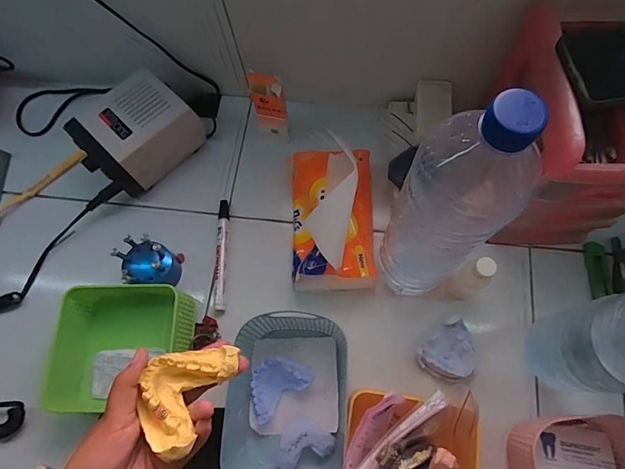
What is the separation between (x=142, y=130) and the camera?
501 millimetres

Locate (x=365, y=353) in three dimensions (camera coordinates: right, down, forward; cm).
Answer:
(6.4, 14.2, 47.9)

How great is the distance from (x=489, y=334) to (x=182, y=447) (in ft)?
1.245

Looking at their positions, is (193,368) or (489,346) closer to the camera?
(193,368)

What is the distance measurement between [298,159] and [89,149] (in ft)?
0.836

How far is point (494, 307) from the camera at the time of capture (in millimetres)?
502

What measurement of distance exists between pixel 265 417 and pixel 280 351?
7.3cm

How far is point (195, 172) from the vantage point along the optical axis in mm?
569

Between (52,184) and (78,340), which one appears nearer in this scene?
(78,340)

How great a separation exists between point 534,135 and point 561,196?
0.724 ft

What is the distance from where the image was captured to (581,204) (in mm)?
407

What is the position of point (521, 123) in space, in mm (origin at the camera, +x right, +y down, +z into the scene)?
(114, -60, 215)

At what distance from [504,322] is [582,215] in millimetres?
154

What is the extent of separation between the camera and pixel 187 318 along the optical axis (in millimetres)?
476

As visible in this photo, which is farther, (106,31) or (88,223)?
(106,31)

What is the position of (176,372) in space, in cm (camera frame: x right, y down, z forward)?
(-10.5, 10.7, 31.7)

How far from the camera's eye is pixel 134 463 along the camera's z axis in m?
0.296

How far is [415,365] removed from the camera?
461 millimetres

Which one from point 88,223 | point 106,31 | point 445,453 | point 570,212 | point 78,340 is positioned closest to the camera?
point 445,453

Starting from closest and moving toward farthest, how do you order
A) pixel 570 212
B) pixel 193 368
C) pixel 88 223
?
pixel 193 368 < pixel 570 212 < pixel 88 223

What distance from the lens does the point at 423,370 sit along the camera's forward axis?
0.457 meters

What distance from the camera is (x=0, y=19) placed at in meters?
0.596

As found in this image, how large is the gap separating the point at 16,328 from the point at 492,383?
1.937 ft
